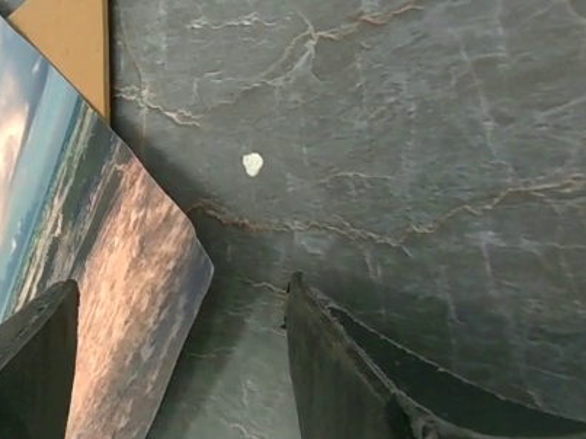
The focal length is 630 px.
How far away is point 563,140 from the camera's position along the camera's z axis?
12.2 centimetres

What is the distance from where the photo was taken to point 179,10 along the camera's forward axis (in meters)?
0.20

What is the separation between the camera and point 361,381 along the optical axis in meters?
0.09

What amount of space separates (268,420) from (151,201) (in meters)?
0.07

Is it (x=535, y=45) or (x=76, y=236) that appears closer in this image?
(x=535, y=45)

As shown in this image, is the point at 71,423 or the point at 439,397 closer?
the point at 439,397

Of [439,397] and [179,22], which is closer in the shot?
[439,397]

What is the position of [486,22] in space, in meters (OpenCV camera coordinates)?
(0.037, -0.039, 0.132)

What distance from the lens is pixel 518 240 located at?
125mm

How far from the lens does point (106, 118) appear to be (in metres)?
0.21

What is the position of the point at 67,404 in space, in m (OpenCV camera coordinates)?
(-0.046, 0.038, 0.122)

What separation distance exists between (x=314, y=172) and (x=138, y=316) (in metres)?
0.08

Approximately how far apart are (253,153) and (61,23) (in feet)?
0.39

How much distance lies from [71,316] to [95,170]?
0.10 meters

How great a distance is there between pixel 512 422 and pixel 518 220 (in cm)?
6.1

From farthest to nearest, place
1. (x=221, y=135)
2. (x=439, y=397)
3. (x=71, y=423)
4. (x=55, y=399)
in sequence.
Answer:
(x=71, y=423) → (x=221, y=135) → (x=55, y=399) → (x=439, y=397)

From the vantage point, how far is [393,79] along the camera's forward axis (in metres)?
0.14

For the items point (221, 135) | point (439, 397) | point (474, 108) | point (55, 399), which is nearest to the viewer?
point (439, 397)

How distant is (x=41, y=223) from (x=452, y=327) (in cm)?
16.8

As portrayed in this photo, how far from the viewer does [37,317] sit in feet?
0.35

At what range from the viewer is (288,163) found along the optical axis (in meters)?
0.16

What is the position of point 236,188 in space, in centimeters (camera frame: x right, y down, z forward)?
(-1.6, -0.9, 17.4)

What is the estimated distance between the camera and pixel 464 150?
0.13 metres
